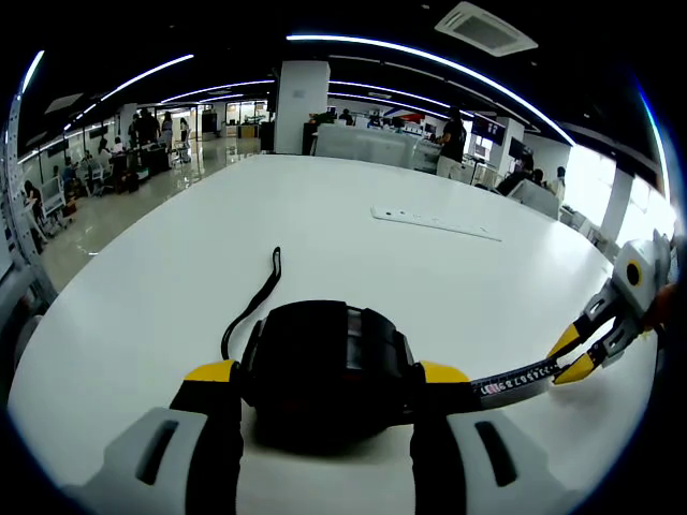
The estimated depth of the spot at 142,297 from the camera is 17 cm.
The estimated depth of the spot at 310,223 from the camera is 34 cm.
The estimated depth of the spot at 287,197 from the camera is 43 cm.
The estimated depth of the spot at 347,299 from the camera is 22 cm.
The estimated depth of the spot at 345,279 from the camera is 24 cm.
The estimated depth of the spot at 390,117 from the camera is 497 cm.
